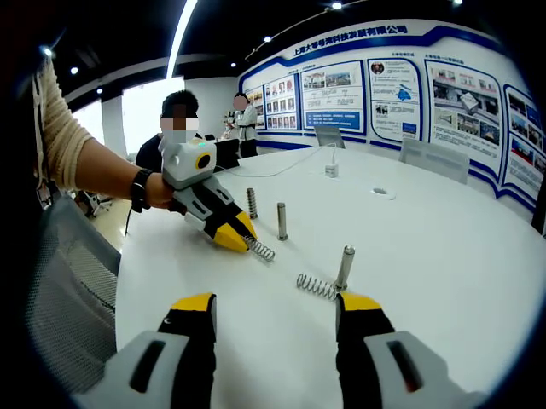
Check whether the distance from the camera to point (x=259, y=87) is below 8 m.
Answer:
Yep.
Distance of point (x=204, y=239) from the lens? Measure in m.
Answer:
Roughly 0.281 m.
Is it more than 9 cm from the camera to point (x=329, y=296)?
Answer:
Yep.
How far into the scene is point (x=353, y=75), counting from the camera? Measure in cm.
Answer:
Roughly 167.8 cm.
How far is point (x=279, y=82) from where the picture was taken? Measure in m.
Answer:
Roughly 2.819 m.
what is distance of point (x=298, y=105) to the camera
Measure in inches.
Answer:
Roughly 106.6 in.
